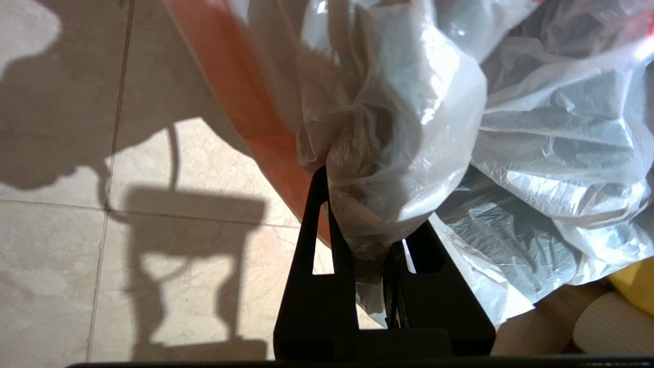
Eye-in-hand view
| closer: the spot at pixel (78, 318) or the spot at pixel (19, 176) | spot at pixel (19, 176) |
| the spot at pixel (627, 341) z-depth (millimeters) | 596 |
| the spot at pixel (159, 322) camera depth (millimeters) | 418 |
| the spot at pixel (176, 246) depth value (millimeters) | 382 |
